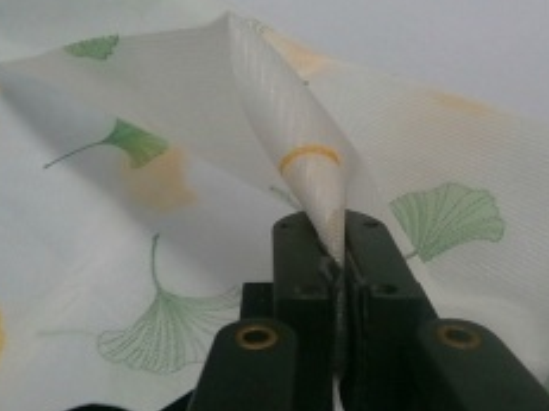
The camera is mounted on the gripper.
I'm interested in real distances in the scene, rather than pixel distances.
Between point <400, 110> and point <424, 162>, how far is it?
About 3.5 centimetres

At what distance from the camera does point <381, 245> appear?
About 9.4 centimetres

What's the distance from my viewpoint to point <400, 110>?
About 24.3 centimetres

